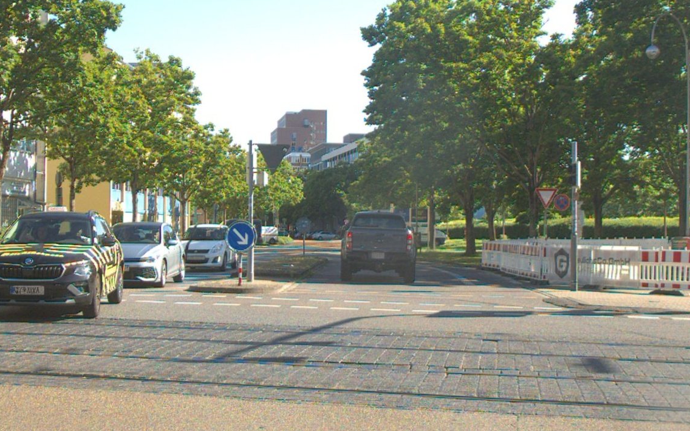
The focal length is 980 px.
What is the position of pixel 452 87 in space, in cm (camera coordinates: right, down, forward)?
(443, -506, 4107)

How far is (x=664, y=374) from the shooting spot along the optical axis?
9.47 m

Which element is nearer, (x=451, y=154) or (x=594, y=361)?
(x=594, y=361)

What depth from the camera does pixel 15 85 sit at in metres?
33.9

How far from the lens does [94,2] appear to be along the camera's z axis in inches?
1362

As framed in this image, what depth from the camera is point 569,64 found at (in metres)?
40.3

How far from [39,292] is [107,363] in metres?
4.53

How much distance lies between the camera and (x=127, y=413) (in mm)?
7060

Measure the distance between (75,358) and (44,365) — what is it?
669 mm

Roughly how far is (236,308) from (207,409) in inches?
368

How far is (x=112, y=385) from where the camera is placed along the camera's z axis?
26.9 ft

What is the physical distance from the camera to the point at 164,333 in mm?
12160

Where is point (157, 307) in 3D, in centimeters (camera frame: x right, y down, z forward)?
(-316, 148, 1638)

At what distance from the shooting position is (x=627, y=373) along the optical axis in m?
9.49

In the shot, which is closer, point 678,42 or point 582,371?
point 582,371

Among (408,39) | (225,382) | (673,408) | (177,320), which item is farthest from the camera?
(408,39)

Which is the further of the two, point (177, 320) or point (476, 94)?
point (476, 94)

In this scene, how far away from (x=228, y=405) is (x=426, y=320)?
7608 millimetres

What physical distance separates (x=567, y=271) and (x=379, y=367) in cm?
1862

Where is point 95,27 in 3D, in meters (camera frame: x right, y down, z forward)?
(-8.97, -6.46, 34.56)

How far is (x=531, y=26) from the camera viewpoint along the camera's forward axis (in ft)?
136

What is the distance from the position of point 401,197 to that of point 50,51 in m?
37.8

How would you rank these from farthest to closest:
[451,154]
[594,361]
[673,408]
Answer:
[451,154], [594,361], [673,408]
